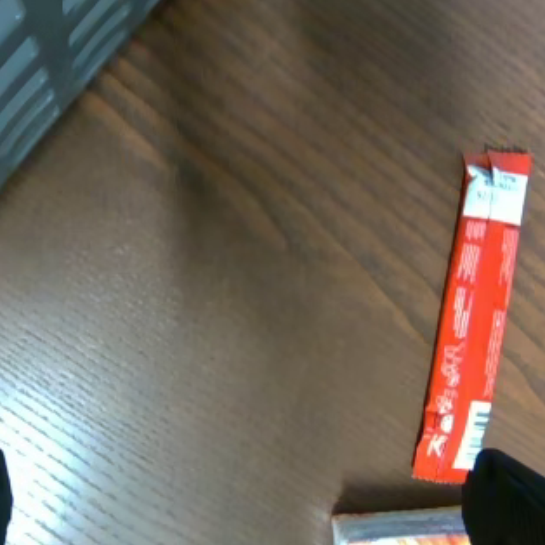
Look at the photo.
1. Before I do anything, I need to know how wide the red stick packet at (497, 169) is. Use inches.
Around 1.2 inches across.
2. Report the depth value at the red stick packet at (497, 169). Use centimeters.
About 26.3 centimeters.
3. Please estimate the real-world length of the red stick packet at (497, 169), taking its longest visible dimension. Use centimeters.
I make the red stick packet at (497, 169) about 15.7 centimeters.
